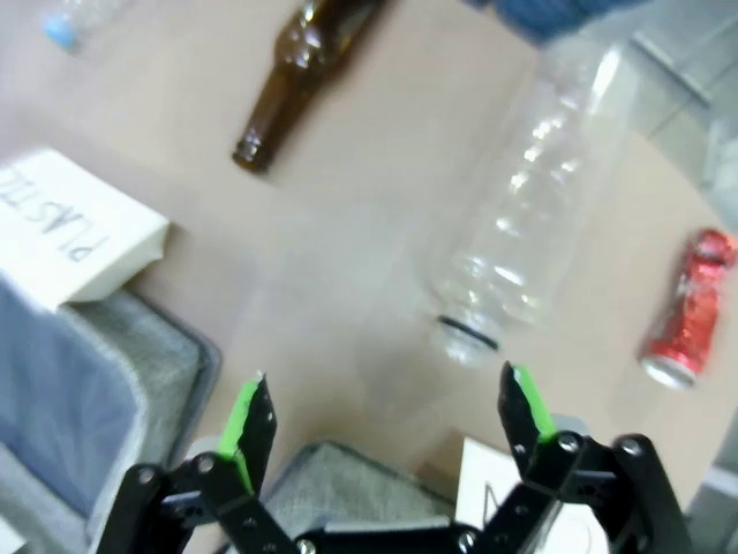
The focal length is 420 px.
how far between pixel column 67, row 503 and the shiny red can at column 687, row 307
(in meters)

0.514 meters

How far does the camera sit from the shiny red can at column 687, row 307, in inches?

10.0 inches

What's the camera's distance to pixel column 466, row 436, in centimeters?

27.3 centimeters

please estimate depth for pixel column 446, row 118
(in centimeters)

28.4 centimeters

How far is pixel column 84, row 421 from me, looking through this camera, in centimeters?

25.2 centimeters

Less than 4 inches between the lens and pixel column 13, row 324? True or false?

False

